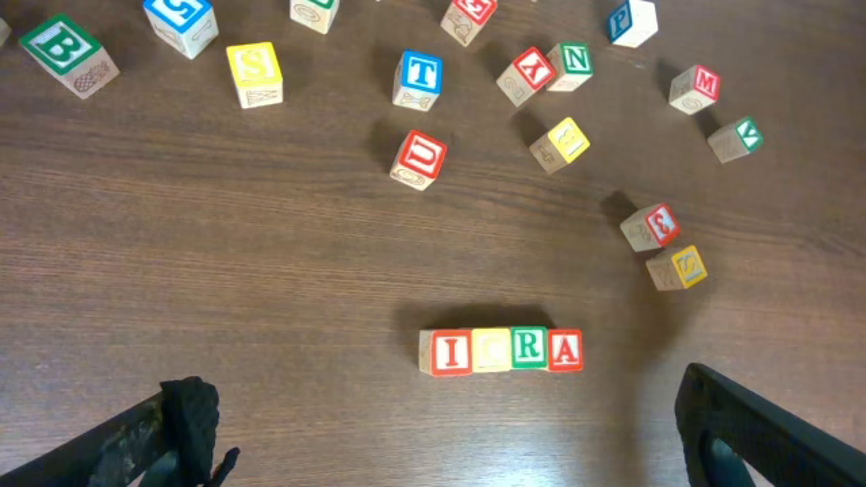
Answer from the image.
Prompt: What distance along the pointing axis separates the jaws from the wooden cube at pixel <253, 62> (mm)? Answer in JSON.
Response: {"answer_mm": 246}

Prompt: What distance along the pointing axis separates the jaws from the block at pixel <68, 52> (mm)? Answer in JSON.
Response: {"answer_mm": 213}

Prompt: Determine the lateral and vertical displacement of the end effector required to align it with the wooden cube at pixel <253, 62> in the gripper's frame. In mm, please. Answer in JSON. Count right and up as positive.
Response: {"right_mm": -121, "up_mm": 53}

